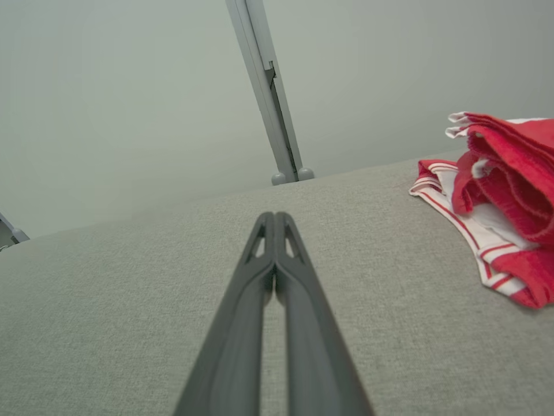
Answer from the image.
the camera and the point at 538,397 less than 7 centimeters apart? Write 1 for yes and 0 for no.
0
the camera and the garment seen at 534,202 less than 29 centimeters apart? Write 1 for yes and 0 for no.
1
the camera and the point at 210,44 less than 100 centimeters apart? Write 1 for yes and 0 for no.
1
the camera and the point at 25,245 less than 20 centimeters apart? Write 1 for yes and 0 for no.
0
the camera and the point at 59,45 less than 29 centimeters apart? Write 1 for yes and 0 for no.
0
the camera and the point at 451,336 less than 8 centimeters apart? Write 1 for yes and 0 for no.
0
